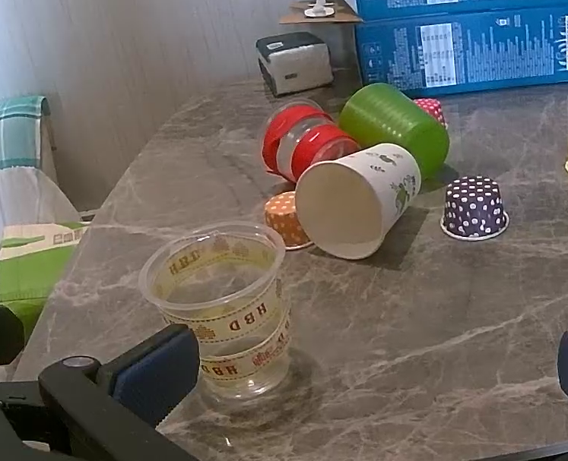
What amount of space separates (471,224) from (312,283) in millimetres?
116

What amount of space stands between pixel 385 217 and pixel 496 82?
37.1 cm

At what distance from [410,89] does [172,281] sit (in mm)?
462

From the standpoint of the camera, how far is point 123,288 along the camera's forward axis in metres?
0.42

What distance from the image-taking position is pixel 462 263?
0.36 metres

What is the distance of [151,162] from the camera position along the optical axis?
648 mm

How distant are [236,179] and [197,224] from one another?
0.08 metres

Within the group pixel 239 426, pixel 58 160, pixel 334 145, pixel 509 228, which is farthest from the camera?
pixel 58 160

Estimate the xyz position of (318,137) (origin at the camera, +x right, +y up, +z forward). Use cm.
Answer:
(2.8, 7.5, 45.4)

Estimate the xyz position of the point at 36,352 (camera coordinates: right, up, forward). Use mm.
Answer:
(-177, -86, 368)

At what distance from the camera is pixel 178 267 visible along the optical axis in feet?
0.98

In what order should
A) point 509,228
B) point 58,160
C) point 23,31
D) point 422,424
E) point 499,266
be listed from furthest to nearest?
point 58,160 → point 23,31 → point 509,228 → point 499,266 → point 422,424

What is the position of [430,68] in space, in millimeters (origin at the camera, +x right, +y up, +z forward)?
(171, 193, 637)

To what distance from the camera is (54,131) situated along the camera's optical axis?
98.5cm

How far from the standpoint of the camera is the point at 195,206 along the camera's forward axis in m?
0.52

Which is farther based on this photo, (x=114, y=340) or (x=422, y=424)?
(x=114, y=340)

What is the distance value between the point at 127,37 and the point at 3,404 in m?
0.91

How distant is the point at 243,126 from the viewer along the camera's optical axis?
694 millimetres

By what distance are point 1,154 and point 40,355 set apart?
2.113 feet

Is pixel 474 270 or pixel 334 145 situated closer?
pixel 474 270

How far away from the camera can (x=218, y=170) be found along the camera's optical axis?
0.58 metres

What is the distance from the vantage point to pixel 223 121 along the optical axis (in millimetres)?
726

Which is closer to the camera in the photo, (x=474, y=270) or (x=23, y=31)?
(x=474, y=270)
